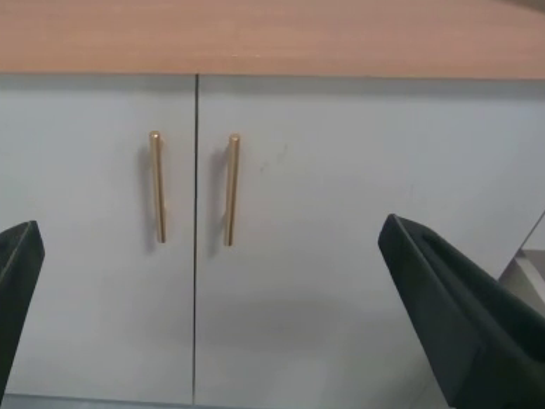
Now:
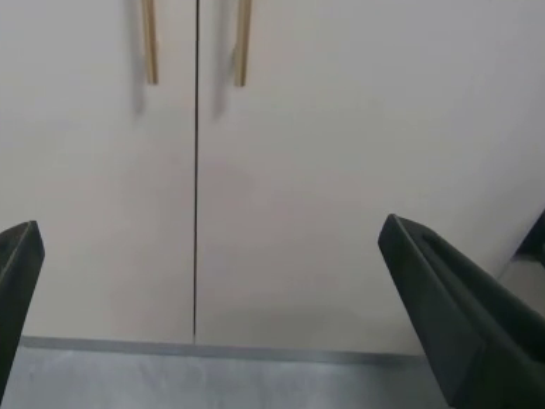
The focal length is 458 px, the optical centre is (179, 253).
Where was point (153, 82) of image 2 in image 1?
[162, 240]
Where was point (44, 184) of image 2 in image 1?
[72, 295]
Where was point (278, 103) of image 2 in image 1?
[259, 248]
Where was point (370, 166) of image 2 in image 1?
[332, 287]
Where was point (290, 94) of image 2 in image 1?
[267, 243]
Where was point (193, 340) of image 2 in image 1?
[192, 401]
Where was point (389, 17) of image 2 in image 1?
[341, 199]
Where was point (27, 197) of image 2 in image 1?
[58, 302]
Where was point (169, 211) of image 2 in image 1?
[173, 314]
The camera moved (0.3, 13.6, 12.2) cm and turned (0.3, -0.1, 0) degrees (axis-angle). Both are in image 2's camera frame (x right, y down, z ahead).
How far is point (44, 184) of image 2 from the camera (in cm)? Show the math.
Match in image 1: (72, 295)
Lens distortion: small
With the camera's turn undone = (72, 295) rotated by (-0.3, 0.1, 0) degrees = (73, 297)
Disparity in y = 297 − 184 = 113 px
Pixels from centre = 297 − 253 = 44 px
Depth = (focal length × move down − pixels from centre × move ahead) / disparity = (458 × 13.6 − 44 × 12.2) / 113 = (6228.8 − 536.8) / 113 = 5692 / 113 = 50.4 cm
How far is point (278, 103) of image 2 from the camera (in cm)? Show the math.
Match in image 1: (259, 248)
Lens distortion: small
With the camera's turn undone = (259, 248) rotated by (-0.3, 0.1, 0) degrees = (260, 250)
Disparity in y = 250 − 103 = 147 px
Pixels from centre = 250 − 253 = -3 px
Depth = (focal length × move down − pixels from centre × move ahead) / disparity = (458 × 13.6 − (-3) × 12.2) / 147 = (6228.8 − (-36.6)) / 147 = 6265.4 / 147 = 42.6 cm
